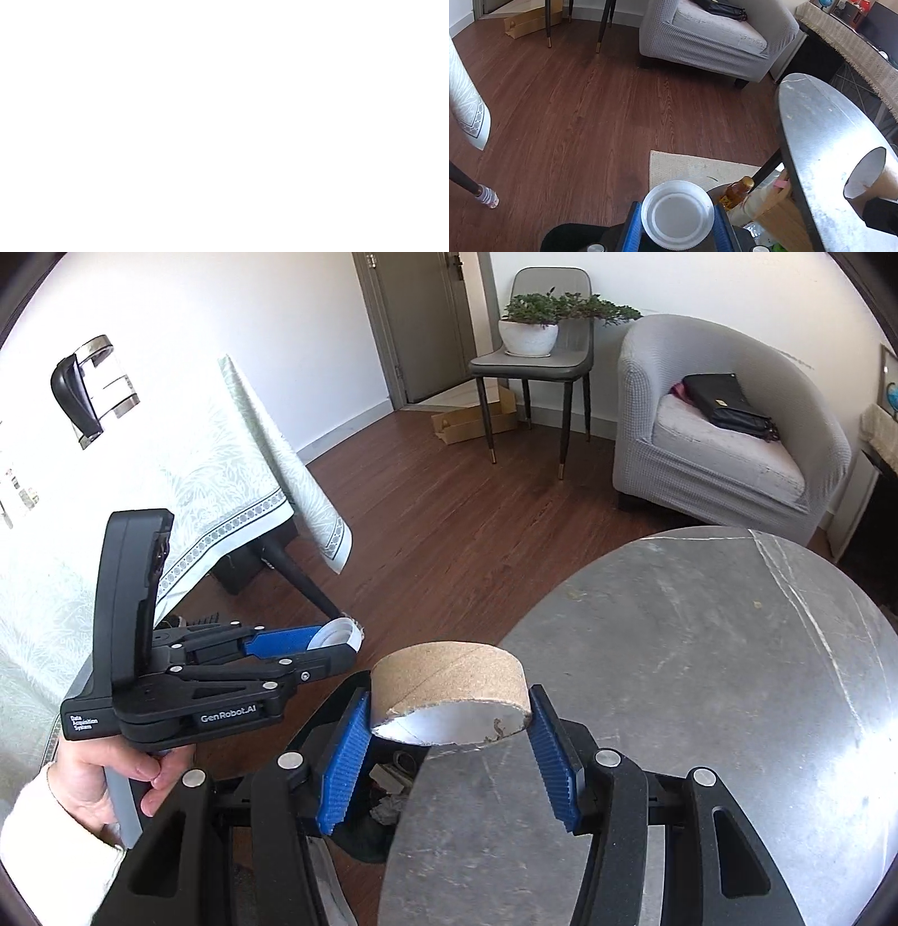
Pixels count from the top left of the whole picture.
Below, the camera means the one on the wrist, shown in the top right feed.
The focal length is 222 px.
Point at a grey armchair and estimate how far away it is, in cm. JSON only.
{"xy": [716, 25], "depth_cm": 86.2}
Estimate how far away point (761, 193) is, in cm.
43.7
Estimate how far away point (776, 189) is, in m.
0.344
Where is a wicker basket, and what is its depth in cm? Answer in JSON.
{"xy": [776, 216], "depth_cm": 29.4}
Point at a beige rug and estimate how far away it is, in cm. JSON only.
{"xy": [679, 166], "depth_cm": 78.9}
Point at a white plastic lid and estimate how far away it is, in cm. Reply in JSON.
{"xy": [676, 214], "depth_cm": 11.9}
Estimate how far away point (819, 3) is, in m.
1.132
